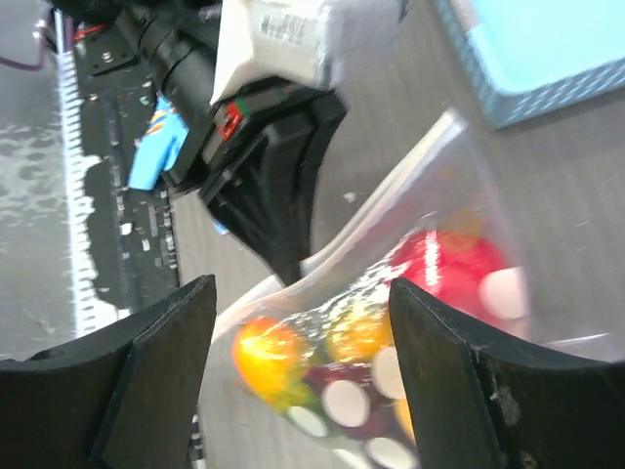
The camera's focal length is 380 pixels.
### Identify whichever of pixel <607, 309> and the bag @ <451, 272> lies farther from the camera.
pixel <607, 309>

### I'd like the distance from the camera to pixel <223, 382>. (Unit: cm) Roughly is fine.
approx. 37 cm

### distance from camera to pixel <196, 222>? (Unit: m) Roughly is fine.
approx. 0.41 m

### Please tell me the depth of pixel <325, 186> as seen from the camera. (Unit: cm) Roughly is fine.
approx. 39 cm

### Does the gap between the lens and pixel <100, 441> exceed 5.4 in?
nope

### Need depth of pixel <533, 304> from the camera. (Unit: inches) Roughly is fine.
approx. 13 in

